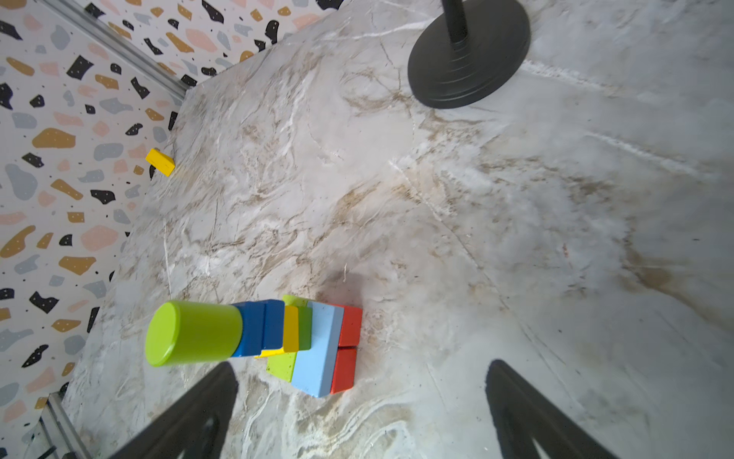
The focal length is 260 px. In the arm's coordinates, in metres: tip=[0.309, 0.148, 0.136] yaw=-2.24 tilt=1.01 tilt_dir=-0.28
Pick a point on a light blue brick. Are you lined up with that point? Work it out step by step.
Light blue brick: at (317, 349)
Where the gripper would land, going straight down: (443, 363)
Gap right in the image ≈ -0.081 m
Gap up in the image ≈ 0.010 m
Image right, in the arm's axes = (cos(yaw), sin(yaw)) = (cos(-2.24), sin(-2.24)) = (-0.620, -0.784)
Image up, in the arm's axes = (-sin(yaw), cos(yaw)) = (0.784, -0.620)
Move = gap right * image right + gap up * image up = -0.081 * (-0.620, -0.784) + 0.010 * (0.784, -0.620) = (0.058, 0.057) m
Target = tip + move = (0.309, 0.148) + (0.058, 0.057) = (0.367, 0.205) m
Distance to move = sqrt(0.058^2 + 0.057^2) = 0.081 m
Lined up (within 0.02 m)? 0.081 >= 0.02, so no
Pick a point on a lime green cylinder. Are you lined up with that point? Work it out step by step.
Lime green cylinder: at (190, 333)
Where the gripper would land, going straight down: (443, 363)
Gap right in the image ≈ -0.089 m
Gap up in the image ≈ 0.016 m
Image right, in the arm's axes = (cos(yaw), sin(yaw)) = (cos(-2.24), sin(-2.24)) = (-0.620, -0.784)
Image up, in the arm's axes = (-sin(yaw), cos(yaw)) = (0.784, -0.620)
Move = gap right * image right + gap up * image up = -0.089 * (-0.620, -0.784) + 0.016 * (0.784, -0.620) = (0.068, 0.060) m
Target = tip + move = (0.309, 0.148) + (0.068, 0.060) = (0.377, 0.208) m
Distance to move = sqrt(0.068^2 + 0.060^2) = 0.091 m
Lined up (within 0.02 m)? 0.091 >= 0.02, so no
